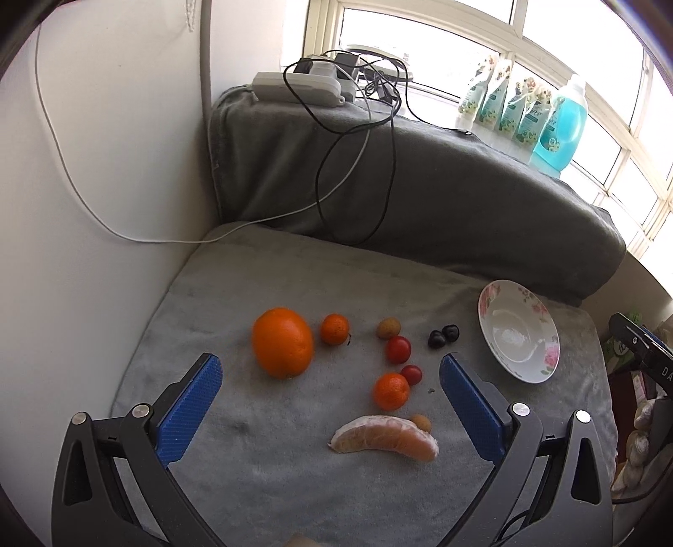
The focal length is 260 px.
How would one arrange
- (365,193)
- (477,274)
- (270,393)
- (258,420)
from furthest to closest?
1. (477,274)
2. (365,193)
3. (270,393)
4. (258,420)

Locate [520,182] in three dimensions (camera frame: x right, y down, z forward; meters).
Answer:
(0.272, -0.139, 0.279)

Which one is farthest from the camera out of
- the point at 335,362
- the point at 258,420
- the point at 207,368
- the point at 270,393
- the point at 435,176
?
the point at 435,176

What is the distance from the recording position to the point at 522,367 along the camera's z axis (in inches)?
11.20

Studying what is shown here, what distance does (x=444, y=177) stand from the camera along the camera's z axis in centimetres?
30.8

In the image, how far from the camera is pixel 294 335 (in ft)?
0.809

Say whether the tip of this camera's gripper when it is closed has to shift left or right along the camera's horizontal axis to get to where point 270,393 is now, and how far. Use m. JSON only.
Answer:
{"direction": "left", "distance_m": 0.064}

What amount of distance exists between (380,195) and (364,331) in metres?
0.191

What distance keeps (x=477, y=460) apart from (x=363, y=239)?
0.365 meters

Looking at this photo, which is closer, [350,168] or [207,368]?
[207,368]

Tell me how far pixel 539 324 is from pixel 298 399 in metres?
0.399

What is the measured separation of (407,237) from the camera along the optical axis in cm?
40.0

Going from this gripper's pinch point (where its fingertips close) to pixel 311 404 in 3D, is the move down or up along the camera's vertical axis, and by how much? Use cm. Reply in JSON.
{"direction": "down", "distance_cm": 9.7}

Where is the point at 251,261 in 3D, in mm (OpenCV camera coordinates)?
(-116, -25, 363)

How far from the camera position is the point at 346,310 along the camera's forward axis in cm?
33.2

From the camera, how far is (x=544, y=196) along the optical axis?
0.915 feet

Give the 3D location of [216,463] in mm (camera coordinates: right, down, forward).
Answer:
(-114, 184, 191)

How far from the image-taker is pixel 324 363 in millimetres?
284

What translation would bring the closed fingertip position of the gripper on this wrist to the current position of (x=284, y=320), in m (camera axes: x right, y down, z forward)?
(-0.047, 0.006, 0.123)

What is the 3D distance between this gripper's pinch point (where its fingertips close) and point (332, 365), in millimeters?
166

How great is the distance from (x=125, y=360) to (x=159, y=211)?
0.194 m

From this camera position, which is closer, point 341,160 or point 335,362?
point 335,362

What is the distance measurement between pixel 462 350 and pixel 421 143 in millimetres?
278

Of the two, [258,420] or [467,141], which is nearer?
[258,420]

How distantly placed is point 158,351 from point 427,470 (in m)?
0.339

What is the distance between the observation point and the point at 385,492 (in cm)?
19.0

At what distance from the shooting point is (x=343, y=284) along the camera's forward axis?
14.08 inches
